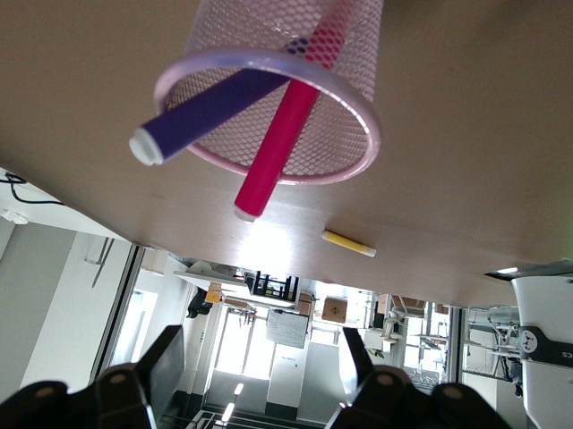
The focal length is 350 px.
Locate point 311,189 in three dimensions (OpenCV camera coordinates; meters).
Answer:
(0.028, -0.032, 0.431)

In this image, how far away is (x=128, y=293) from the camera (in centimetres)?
117.6

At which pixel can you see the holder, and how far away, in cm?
[358, 116], 11.5 cm

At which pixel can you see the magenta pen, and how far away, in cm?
[278,143], 14.7 cm

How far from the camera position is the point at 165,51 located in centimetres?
24.1

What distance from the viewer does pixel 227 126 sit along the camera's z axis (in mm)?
165

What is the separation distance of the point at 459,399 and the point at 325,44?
0.124 meters

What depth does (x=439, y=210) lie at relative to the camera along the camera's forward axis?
41.4 centimetres

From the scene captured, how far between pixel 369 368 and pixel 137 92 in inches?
11.33

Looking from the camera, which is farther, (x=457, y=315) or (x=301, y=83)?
(x=457, y=315)

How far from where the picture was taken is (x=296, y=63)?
0.101 meters

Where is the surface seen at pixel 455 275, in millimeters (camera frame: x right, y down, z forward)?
(344, 124, 712)

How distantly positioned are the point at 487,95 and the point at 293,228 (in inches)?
16.45

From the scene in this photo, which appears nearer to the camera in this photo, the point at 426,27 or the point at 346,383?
the point at 346,383

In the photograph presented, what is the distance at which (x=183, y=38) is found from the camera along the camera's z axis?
22.6cm

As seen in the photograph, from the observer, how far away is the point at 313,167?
170 mm

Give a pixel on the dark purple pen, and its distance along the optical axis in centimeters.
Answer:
(202, 116), 12.8 centimeters

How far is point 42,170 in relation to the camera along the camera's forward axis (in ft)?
1.874

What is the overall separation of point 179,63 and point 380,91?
0.533 feet

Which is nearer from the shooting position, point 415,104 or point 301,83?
point 301,83
